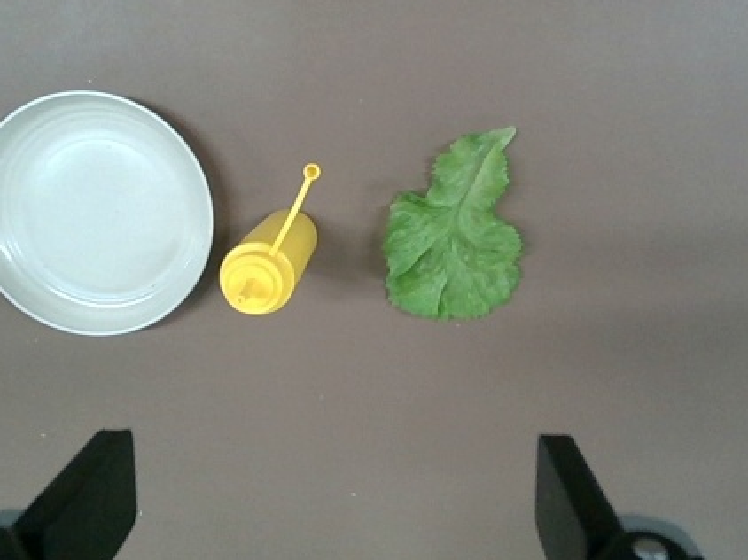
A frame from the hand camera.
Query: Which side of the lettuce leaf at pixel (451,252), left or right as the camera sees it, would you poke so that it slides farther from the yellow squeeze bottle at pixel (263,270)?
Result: left
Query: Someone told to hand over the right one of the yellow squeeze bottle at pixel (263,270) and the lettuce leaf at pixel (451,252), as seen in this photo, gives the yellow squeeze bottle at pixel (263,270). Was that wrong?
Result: yes
